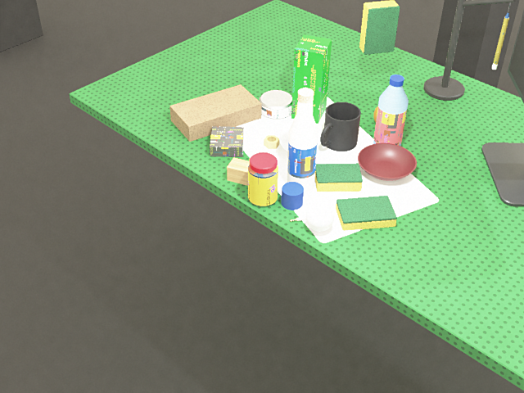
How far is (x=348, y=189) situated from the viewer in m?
1.501

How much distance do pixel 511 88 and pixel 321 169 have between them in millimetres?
2215

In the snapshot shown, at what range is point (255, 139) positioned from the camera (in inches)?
64.97

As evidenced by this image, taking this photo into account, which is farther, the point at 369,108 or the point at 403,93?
the point at 369,108

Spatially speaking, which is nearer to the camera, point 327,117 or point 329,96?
point 327,117

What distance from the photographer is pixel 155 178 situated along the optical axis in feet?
9.297

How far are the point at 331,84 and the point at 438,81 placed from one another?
278 millimetres

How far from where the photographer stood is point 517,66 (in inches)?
64.09

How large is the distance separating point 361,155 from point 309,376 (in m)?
0.839

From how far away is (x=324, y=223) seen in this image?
137.6 centimetres

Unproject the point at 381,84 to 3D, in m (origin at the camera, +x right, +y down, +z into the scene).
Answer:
(0.311, -0.292, 1.846)

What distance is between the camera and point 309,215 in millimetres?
1384

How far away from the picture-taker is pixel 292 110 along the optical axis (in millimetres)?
1702

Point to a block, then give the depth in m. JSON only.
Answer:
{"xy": [238, 171], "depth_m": 1.504}

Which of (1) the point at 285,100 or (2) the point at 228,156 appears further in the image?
(1) the point at 285,100

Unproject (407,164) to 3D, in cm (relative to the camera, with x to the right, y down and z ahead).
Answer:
(32.1, -7.0, 156.1)

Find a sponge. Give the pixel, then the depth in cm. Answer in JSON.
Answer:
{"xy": [365, 213], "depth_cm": 141.5}

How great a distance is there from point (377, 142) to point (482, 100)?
1.204 ft

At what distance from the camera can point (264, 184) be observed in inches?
56.00
